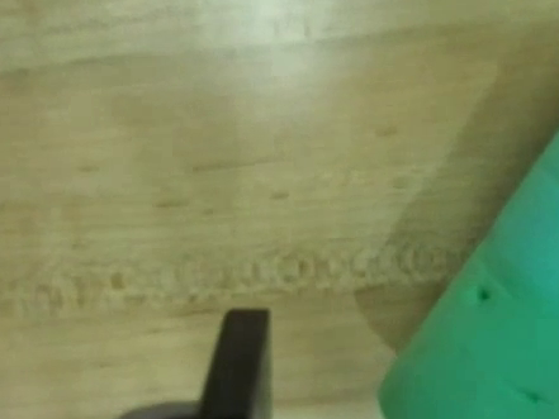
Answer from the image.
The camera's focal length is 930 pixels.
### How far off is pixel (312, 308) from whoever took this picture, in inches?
7.6 in

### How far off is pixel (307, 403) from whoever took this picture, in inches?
7.9 in

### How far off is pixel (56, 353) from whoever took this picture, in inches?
8.0 in

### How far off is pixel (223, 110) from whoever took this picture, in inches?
7.2 in

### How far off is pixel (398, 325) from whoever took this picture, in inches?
7.6 in

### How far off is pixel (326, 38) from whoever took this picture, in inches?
7.0 in

